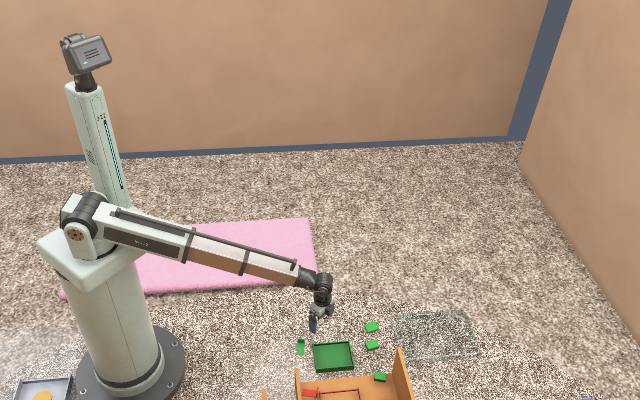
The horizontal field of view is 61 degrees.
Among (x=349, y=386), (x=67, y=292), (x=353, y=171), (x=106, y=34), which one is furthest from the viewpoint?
(x=353, y=171)

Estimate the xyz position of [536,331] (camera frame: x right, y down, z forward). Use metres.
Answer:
(1.103, 0.670, 2.748)

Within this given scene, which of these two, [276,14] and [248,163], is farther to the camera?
[248,163]

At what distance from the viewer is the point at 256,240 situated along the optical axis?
10.188ft

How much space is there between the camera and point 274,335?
267.3 cm

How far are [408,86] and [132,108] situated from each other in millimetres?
1878

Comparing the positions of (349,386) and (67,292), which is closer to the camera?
(67,292)

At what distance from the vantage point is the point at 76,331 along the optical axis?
2.65m

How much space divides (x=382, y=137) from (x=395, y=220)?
876 millimetres

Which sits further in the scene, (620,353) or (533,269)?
(533,269)

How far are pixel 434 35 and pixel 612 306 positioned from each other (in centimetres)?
194.6

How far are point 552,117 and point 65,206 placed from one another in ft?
9.29

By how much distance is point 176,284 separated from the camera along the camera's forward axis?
2.83 m

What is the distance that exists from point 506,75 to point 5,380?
348.9 centimetres

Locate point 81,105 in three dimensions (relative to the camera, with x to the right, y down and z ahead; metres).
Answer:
(-0.760, -0.301, 1.718)

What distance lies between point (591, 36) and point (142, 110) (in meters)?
2.76

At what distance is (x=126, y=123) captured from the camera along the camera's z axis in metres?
3.65

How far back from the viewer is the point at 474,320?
2.79 metres

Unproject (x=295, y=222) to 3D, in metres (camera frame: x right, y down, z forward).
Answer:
(-0.147, 0.135, 3.233)

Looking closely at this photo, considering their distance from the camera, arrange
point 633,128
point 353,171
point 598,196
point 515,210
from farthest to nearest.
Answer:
point 353,171
point 515,210
point 598,196
point 633,128

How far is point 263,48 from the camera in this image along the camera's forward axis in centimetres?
343.2

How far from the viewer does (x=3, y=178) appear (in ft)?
11.58

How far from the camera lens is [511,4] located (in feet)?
11.34
